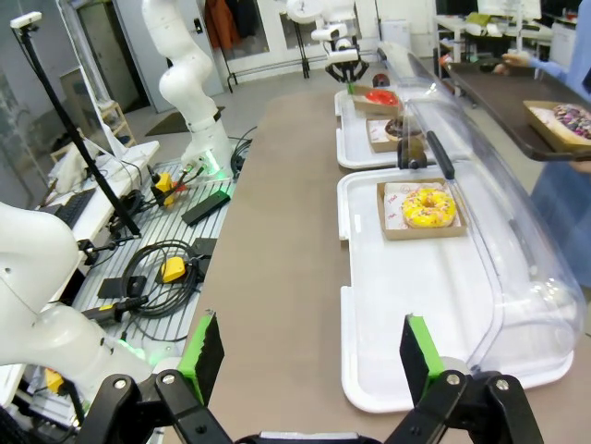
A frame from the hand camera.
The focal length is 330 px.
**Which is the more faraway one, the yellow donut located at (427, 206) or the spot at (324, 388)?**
the yellow donut located at (427, 206)

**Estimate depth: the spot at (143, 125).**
3.87 metres

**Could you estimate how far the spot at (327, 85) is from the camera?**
3.48 metres

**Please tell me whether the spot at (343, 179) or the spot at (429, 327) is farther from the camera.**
the spot at (343, 179)

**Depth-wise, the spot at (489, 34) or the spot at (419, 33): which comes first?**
the spot at (489, 34)

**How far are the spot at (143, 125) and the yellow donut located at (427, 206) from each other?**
4.20 metres

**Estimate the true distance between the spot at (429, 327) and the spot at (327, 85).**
3.53 metres

